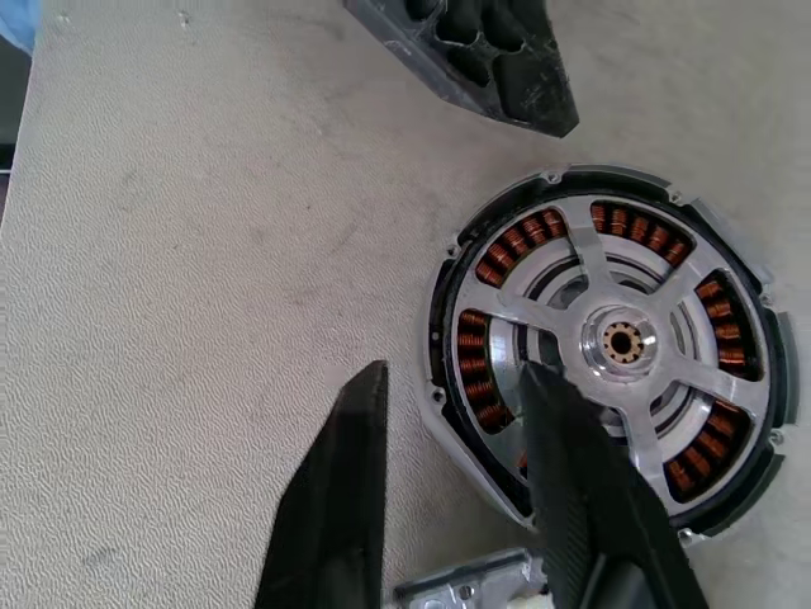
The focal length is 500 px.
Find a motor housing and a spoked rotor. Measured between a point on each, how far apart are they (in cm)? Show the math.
Motor housing: at (446, 306), depth ≈ 12.1 cm
Spoked rotor: at (621, 340), depth ≈ 11.4 cm
Offset across the image ≈ 4.0 cm
Depth offset = 12.1 − 11.4 = 0.7 cm
Distance = √(offset across the image² + depth offset²) = √(4.0² + 0.7²) = 4.1 cm
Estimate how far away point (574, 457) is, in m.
0.07
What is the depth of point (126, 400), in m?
0.13
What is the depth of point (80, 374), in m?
0.13
